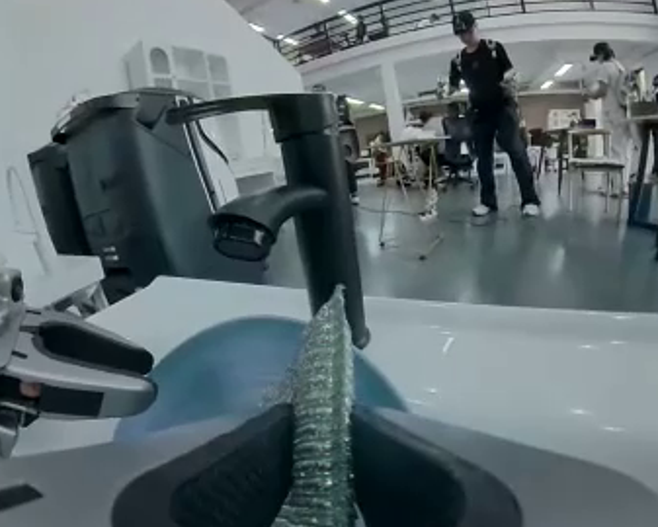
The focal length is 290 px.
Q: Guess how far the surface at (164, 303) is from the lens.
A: 350 mm
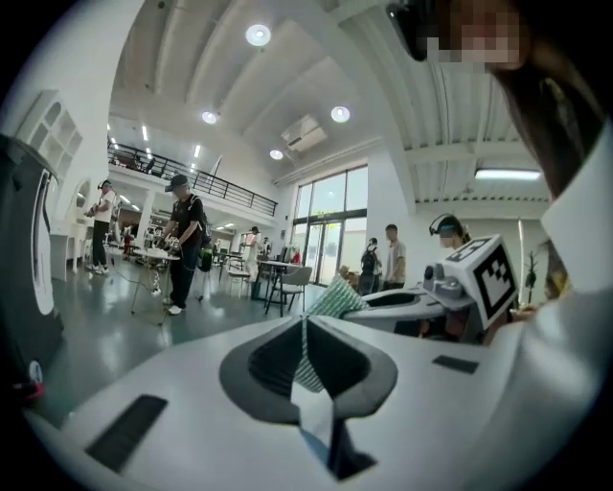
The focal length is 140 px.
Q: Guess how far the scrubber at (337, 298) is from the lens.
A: 149 mm
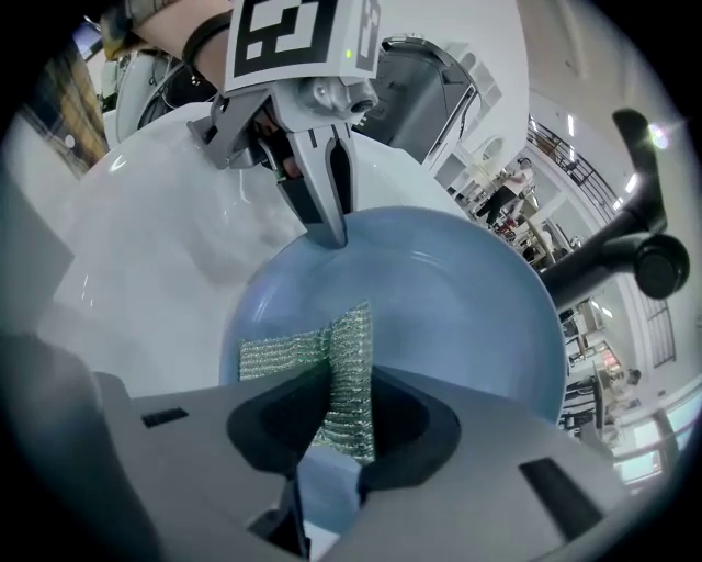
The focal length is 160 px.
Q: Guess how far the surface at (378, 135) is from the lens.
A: 747 mm
